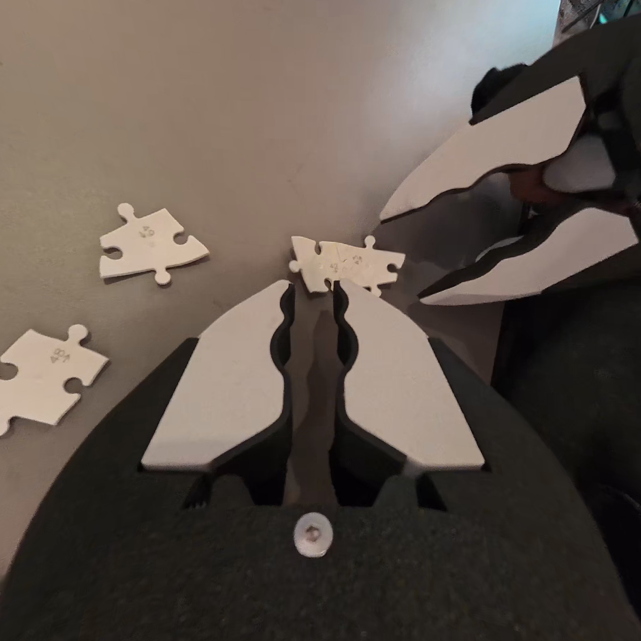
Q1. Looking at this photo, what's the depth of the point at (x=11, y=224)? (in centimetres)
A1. Around 11 cm.

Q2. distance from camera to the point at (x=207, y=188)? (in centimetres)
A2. Around 15 cm.

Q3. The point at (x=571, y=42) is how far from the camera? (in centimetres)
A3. About 12 cm from the camera.

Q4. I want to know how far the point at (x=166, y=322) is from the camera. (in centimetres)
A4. I'd say 13 cm.

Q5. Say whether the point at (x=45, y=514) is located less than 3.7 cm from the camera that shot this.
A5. No

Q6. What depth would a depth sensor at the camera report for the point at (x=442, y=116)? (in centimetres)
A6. It's 23 cm away.

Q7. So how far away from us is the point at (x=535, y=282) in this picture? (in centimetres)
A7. Depth: 15 cm.

